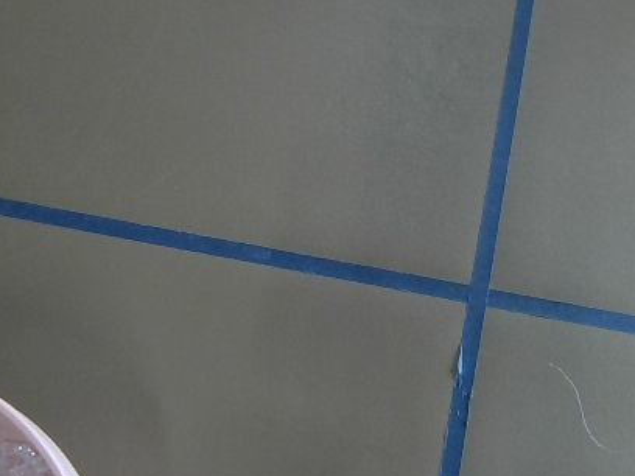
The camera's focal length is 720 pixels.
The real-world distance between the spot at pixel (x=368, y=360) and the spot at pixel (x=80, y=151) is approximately 203 millimeters.
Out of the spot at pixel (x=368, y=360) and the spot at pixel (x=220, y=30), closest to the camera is the spot at pixel (x=368, y=360).
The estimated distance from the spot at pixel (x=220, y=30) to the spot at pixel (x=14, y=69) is 123 millimeters.
